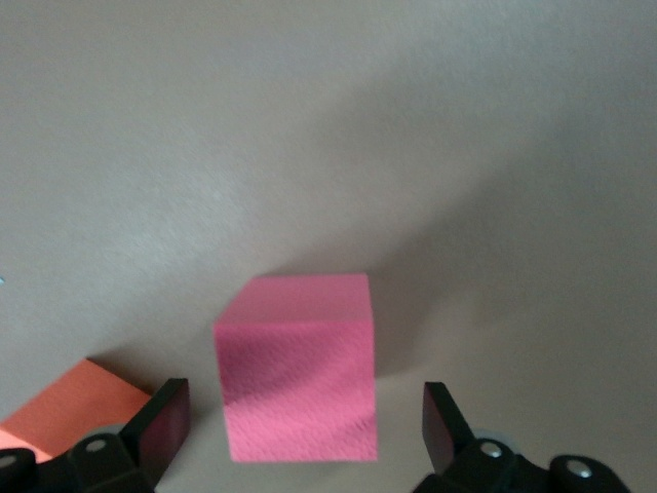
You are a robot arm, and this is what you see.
Q1. Give the distance from the end effector fingertips to the orange block. [millimeters] Roughly is fine.
A1. 113 millimeters.

